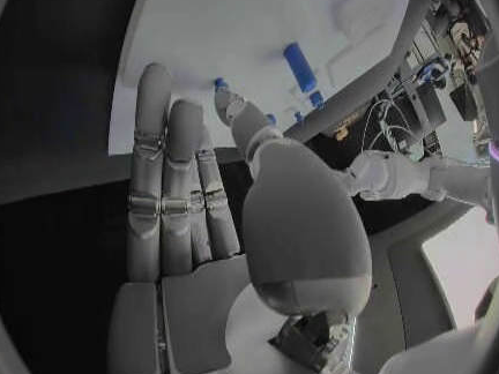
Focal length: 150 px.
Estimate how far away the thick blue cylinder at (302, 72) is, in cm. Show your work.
Physical span ≈ 4.0 cm
Edge pixels: (289, 45), (311, 90)
Span in the image = √((311 - 289)² + (90 - 45)²) = 50 px
Distance from the camera = focal length · physical span / span in the image = 150 · 4.0 / 50 = 12.0 cm
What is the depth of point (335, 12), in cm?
10.8
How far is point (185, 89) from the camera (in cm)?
13.5
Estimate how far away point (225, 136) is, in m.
0.28
